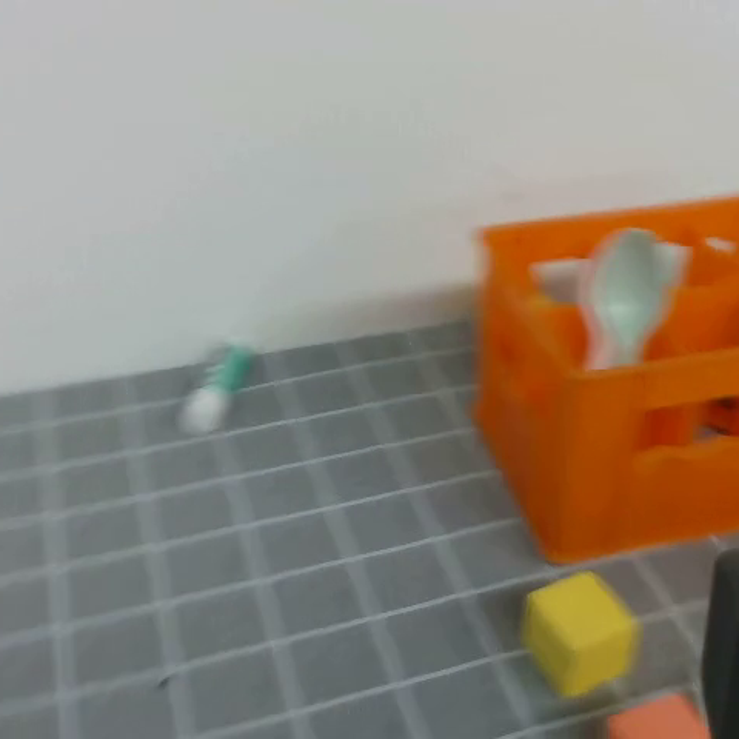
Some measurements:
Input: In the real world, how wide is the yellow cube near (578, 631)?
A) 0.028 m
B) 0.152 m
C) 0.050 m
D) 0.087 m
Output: C) 0.050 m
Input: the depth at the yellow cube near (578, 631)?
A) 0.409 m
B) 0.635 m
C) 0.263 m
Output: A) 0.409 m
